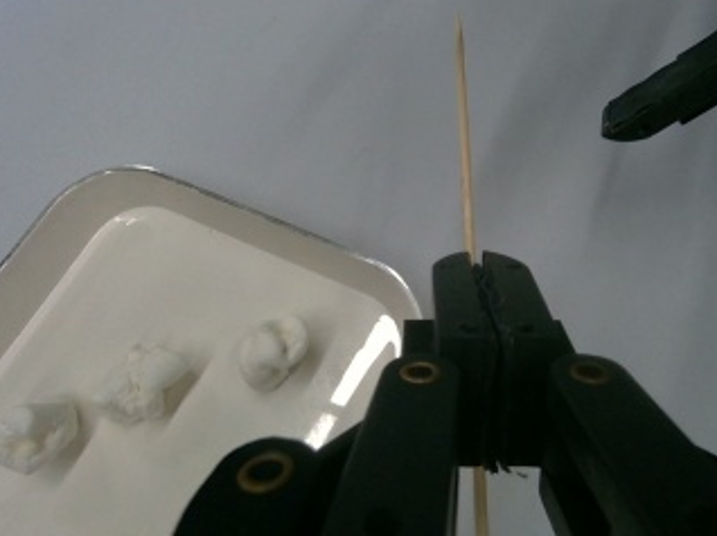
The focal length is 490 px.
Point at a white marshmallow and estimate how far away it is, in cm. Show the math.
Pixel: (37, 429)
Edges: (17, 409), (51, 457)
Size in pixels = sqrt((51 - 17)**2 + (457 - 409)**2) = 59 px
Physical size ~ 1.8 cm
Depth = focal length * physical size / size in pixels = 490 * 1.8 / 59 = 14.9 cm
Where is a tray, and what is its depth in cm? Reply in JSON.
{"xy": [149, 264], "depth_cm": 18.8}
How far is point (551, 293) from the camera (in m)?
0.179
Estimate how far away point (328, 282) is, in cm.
18.2
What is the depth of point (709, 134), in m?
0.200
